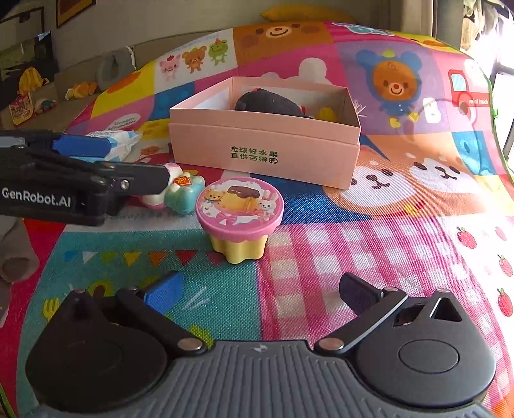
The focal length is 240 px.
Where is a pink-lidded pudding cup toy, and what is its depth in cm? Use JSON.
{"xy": [240, 211], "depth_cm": 14.1}
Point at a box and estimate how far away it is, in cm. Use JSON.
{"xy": [209, 134], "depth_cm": 22.8}
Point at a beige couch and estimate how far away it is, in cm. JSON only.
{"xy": [86, 68], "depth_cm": 108.5}
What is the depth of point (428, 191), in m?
0.238
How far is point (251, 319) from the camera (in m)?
0.134
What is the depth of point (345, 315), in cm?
13.4
